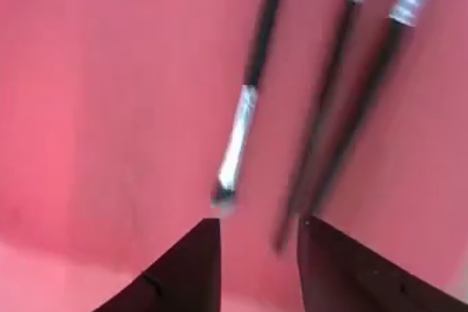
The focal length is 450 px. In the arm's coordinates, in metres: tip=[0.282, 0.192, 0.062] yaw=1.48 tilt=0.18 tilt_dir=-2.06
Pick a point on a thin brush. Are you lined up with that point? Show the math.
Thin brush: pixel (229, 172)
Spot straight below the gripper: (281, 159)
Offset right in the picture ≈ -0.021 m
Offset up in the picture ≈ -0.005 m
Picture right, in the arm's axes = (cos(yaw), sin(yaw)) = (cos(1.48), sin(1.48)) = (0.091, 0.996)
Picture up, in the arm's axes = (-sin(yaw), cos(yaw)) = (-0.996, 0.091)
Move = offset right × picture right + offset up × picture up = -0.021 × (0.091, 0.996) + (-0.005) × (-0.996, 0.091) = (0.003, -0.021) m
Target = tip + move = (0.282, 0.192) + (0.003, -0.021) = (0.285, 0.171) m
Distance to move = √(0.003² + (-0.021)²) = 0.021 m
Lined up (within 0.02 m)? 0.021 ≥ 0.02, so no
